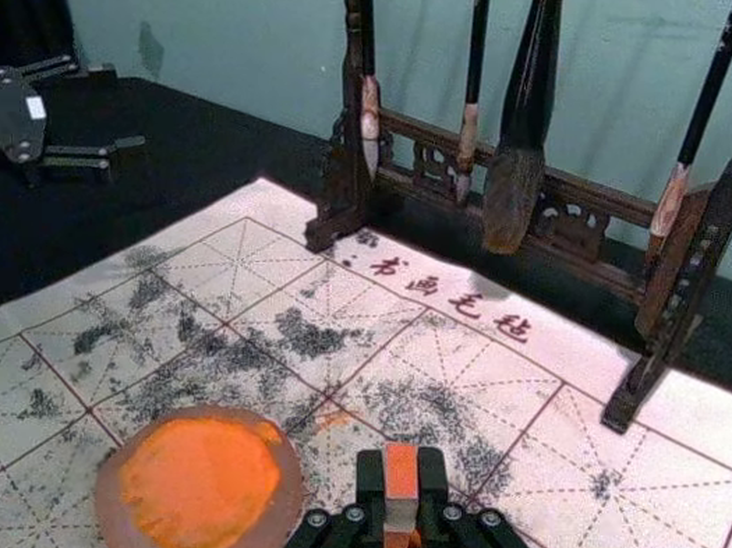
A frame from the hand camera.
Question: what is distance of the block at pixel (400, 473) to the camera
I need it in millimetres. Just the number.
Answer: 153

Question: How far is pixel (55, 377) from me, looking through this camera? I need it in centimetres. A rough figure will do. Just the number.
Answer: 34

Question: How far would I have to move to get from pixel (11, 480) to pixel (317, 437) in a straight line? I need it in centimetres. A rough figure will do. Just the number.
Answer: 16

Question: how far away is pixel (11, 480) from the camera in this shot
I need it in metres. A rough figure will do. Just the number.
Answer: 0.29

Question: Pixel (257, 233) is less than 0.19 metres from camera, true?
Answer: no

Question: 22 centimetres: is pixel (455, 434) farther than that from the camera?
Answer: yes

